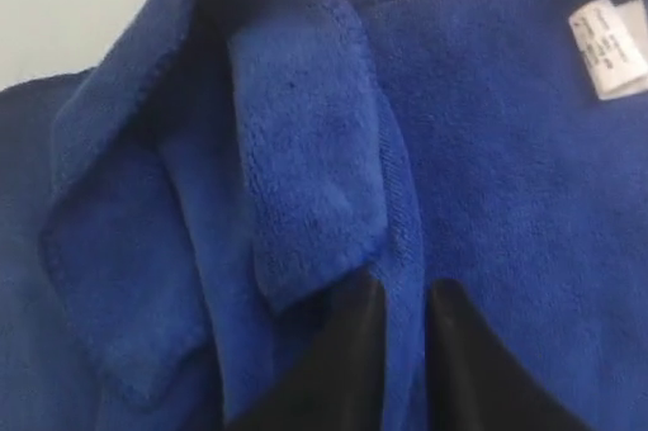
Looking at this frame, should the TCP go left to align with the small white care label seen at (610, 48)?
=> nope
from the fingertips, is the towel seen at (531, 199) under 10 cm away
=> yep
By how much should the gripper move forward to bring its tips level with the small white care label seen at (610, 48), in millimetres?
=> 75 mm in the pointing direction.
